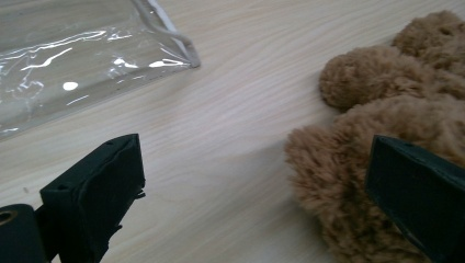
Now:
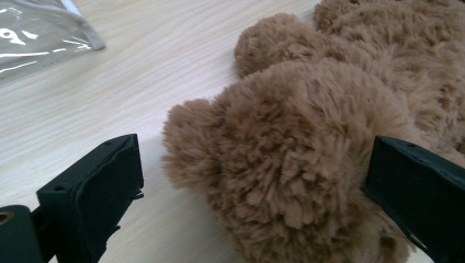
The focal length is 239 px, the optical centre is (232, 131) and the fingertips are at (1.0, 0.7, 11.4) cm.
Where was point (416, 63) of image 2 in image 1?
out of view
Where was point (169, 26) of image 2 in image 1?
[256, 48]
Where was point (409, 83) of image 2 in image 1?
out of view
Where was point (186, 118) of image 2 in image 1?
[314, 144]
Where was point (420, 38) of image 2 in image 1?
out of view
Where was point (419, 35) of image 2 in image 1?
out of view
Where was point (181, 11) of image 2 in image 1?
[266, 34]
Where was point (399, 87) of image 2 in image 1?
out of view
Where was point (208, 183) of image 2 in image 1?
[337, 206]
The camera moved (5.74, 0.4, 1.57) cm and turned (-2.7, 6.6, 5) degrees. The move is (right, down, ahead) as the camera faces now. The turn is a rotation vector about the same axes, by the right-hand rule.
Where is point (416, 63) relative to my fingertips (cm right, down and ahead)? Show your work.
In image 1: out of view, so can't triangulate
Estimated depth ~ 14.5 cm
Right of the camera ~ 11.3 cm
Down from the camera ~ -4.2 cm
From the fingertips = (right, down, depth) - fingertips = (11.3, -4.2, 14.5) - (1.0, 0.7, 11.4) = (10.3, -4.9, 3.1) cm
If I closed now, would that point be between the fingertips? no
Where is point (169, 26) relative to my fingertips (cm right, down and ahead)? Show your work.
In image 1: (256, 48)
Lens distortion: small
Corrected for the turn = (256, 48) rotated by (2.7, -6.6, -5) degrees = (221, 35)
Shift in x = 221 - 169 = 52 px
Pixels from centre = 221 - 232 = -11 px
Depth = (focal length * move right - pixels from centre * move ahead) / shift = (239 * 5.74 - (-11) * 1.57) / 52 = (1371.86 - (-17.27)) / 52 = 1389.13 / 52 = 26.7 cm
Right of the camera = (x - centre x) * depth / focal length = (169 - 232) * 26.7 / 239 = -7.0 cm
Down from the camera = (y - centre y) * depth / focal length = (26 - 131) * 26.7 / 239 = -11.7 cm
From the fingertips = (right, down, depth) - fingertips = (-7.0, -11.7, 26.7) - (1.0, 0.7, 11.4) = (-8.0, -12.4, 15.3) cm
If I closed now, would that point be between the fingertips? no
